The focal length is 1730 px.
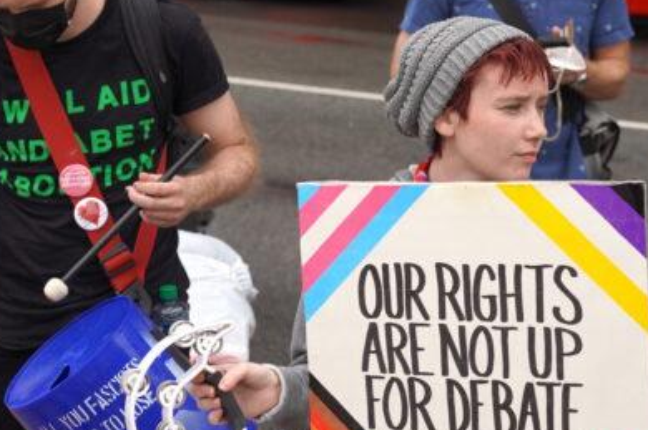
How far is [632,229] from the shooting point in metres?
2.70

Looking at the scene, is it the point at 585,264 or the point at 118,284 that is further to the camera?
the point at 118,284

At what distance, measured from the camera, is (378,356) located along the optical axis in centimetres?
283

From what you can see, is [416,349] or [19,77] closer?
[416,349]

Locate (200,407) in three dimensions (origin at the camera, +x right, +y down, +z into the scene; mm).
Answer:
(-219, 340, 3062)

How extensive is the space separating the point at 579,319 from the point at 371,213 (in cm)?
38

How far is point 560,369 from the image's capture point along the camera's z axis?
2.74 meters

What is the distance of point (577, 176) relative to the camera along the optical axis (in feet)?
15.9

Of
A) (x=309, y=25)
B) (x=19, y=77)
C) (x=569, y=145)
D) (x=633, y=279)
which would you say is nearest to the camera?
(x=633, y=279)

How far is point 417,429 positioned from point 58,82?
122cm

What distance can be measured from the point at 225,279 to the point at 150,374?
250cm

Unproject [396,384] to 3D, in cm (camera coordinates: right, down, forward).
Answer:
(12, 28, 283)

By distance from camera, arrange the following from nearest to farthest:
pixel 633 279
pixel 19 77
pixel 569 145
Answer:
1. pixel 633 279
2. pixel 19 77
3. pixel 569 145

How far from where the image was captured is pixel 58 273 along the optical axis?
368cm

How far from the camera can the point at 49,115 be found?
141 inches

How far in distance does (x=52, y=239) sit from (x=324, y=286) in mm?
1006

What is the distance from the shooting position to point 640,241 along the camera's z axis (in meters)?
2.69

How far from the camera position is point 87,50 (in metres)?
3.61

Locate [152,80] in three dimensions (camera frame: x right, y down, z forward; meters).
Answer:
(-0.36, -0.29, 3.67)

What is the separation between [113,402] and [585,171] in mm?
2135

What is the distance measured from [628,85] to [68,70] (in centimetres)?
906

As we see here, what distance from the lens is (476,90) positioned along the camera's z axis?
10.1ft

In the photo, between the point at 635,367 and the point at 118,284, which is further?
the point at 118,284
